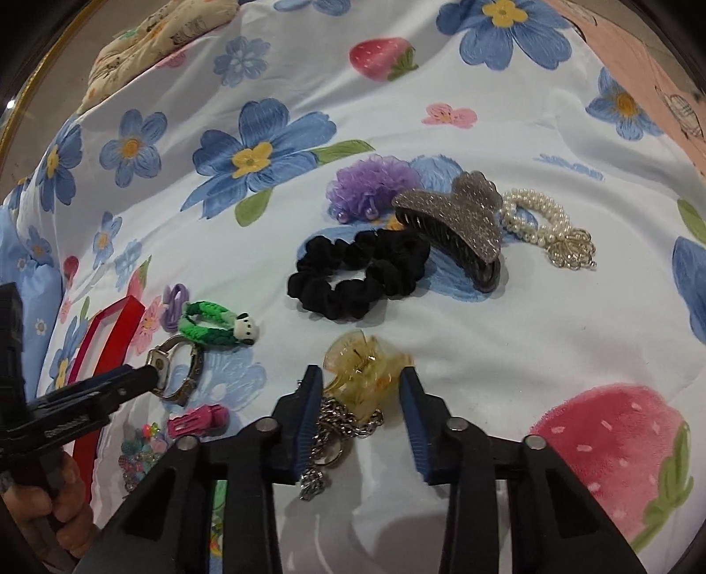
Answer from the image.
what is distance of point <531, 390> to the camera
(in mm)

105 millimetres

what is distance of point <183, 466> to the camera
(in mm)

54 millimetres

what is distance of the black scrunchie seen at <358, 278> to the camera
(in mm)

152 millimetres

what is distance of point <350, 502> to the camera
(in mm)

100 millimetres

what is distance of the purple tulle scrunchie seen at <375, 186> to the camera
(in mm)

204 millimetres

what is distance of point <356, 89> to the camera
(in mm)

348 millimetres

